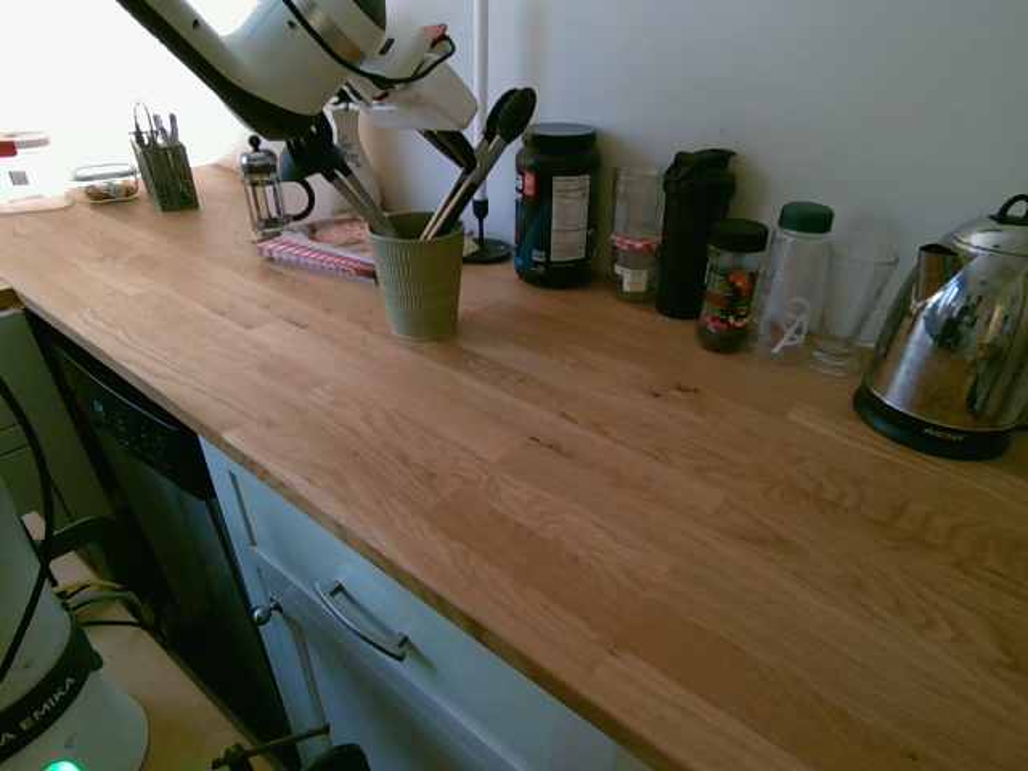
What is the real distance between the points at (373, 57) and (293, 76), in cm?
12.7
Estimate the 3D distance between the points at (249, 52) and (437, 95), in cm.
19.0
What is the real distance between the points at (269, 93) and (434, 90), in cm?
17.6
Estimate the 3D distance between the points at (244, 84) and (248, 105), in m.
0.018
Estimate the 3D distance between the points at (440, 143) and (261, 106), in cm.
26.4
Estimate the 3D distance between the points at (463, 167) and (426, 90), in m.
0.167
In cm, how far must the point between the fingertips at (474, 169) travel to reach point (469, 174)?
1.2
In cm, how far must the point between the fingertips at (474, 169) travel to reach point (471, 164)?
1.8
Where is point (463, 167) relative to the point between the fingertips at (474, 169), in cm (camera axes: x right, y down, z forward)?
-1.4, 0.3, -1.5
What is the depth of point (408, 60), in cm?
64.9
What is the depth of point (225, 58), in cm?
52.7
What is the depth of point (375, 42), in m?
0.592
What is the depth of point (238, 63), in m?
0.543
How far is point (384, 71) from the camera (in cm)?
65.3
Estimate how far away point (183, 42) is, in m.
0.494
